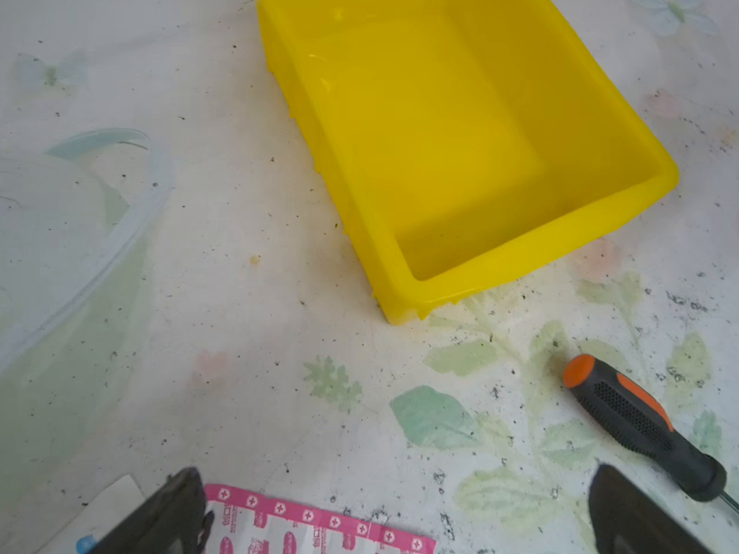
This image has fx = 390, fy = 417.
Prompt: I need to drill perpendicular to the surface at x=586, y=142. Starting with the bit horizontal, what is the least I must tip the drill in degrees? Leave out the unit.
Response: 4

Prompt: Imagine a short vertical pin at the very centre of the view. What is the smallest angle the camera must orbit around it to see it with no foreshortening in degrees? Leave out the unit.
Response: 68

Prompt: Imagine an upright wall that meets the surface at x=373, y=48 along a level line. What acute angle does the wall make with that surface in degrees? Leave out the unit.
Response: 88

